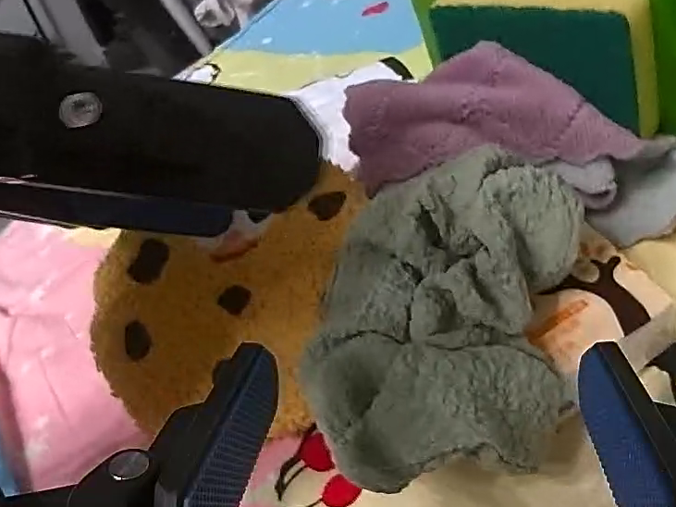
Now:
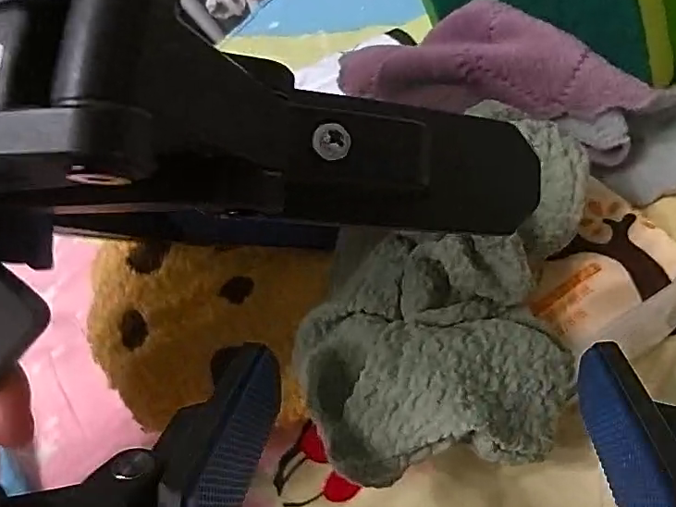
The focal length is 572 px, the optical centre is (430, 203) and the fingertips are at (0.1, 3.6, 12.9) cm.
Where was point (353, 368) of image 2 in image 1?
[368, 383]
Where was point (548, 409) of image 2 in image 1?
[544, 426]
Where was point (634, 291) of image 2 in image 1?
[617, 326]
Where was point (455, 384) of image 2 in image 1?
[468, 401]
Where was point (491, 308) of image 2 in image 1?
[493, 335]
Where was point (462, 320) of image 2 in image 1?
[468, 345]
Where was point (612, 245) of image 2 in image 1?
[599, 284]
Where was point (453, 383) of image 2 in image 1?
[466, 400]
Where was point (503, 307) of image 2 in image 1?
[504, 335]
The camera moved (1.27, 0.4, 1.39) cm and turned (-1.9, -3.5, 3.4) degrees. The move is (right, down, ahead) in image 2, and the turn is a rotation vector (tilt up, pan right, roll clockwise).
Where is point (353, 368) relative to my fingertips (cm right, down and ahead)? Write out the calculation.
In image 1: (368, 383)
Lens distortion: small
Corrected for the turn = (368, 383) rotated by (1.9, 3.5, -3.4) degrees = (414, 364)
Shift in x = 414 - 353 = 61 px
Pixels from centre = 414 - 430 = -16 px
Depth = (focal length × move right - pixels from centre × move ahead) / shift = (572 × 1.27 - (-16) × 1.39) / 61 = (726.44 - (-22.24)) / 61 = 748.68 / 61 = 12.3 cm
Right of the camera ≈ -1.7 cm
Down from the camera ≈ 3.7 cm
Offset = (right, down, depth) - fingertips = (-1.7, 3.7, 12.3) - (0.1, 3.6, 12.9) = (-1.8, 0.1, -0.6) cm
Is that point where the fingertips would close? yes
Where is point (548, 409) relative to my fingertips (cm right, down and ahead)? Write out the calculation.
In image 1: (544, 426)
Lens distortion: noticeable, but triangulation still works here
Corrected for the turn = (544, 426) rotated by (1.9, 3.5, -3.4) degrees = (592, 399)
Shift in x = 592 - 548 = 44 px
Pixels from centre = 592 - 430 = 162 px
Depth = (focal length × move right - pixels from centre × move ahead) / shift = (572 × 1.27 - 162 × 1.39) / 44 = (726.44 - 225.18) / 44 = 501.26 / 44 = 11.4 cm
Right of the camera ≈ 2.5 cm
Down from the camera ≈ 4.4 cm
Offset = (right, down, depth) - fingertips = (2.5, 4.4, 11.4) - (0.1, 3.6, 12.9) = (2.4, 0.8, -1.5) cm
Is that point where the fingertips would close? maybe
